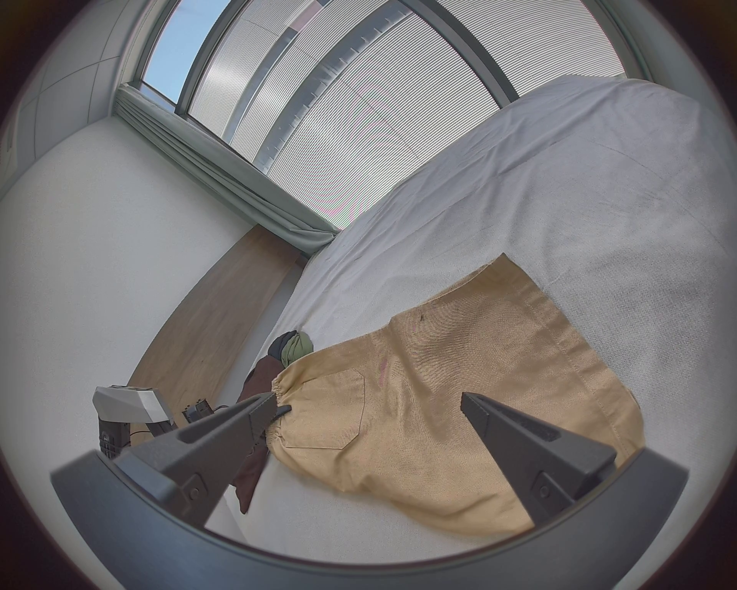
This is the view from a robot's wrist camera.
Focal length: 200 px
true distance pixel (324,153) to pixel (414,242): 98.2 centimeters.
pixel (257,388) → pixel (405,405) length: 47.8 centimeters.
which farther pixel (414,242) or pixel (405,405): Pixel (414,242).
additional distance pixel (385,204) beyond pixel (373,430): 68.2 centimeters.
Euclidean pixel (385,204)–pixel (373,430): 90.5 centimeters.
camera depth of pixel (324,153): 100.9 centimeters.
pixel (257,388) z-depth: 49.3 centimeters.
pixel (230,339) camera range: 87.3 centimeters.
